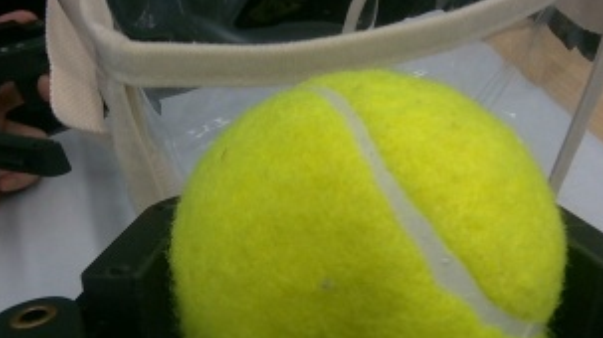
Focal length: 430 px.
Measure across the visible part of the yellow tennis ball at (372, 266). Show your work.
True span ~ 6.4 cm
Edges: (178, 210), (549, 318)
Apparent span = sqrt((549 - 178)**2 + (318 - 210)**2) = 386 px
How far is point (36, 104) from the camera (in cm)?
32.2
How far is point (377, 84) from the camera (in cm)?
7.1
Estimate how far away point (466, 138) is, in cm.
6.6
